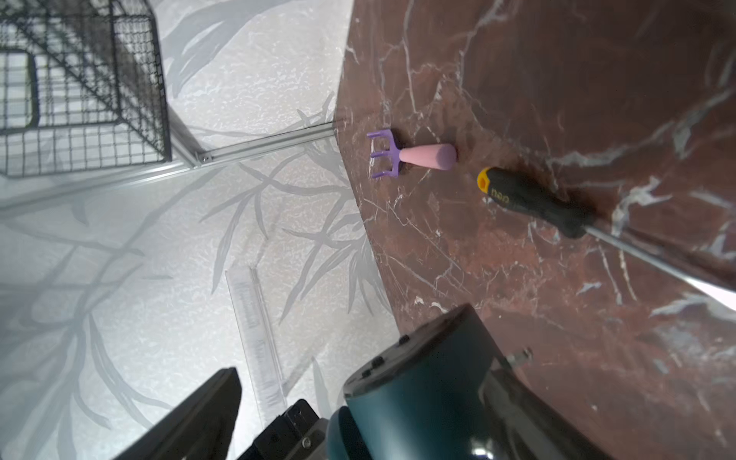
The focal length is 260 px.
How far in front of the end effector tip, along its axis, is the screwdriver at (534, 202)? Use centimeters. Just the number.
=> 11.6
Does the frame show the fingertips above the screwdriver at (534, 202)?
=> no
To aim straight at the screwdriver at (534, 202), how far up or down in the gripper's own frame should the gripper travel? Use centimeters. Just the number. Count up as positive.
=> 2.1
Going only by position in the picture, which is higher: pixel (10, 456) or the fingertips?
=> the fingertips
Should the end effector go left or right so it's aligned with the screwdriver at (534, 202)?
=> right
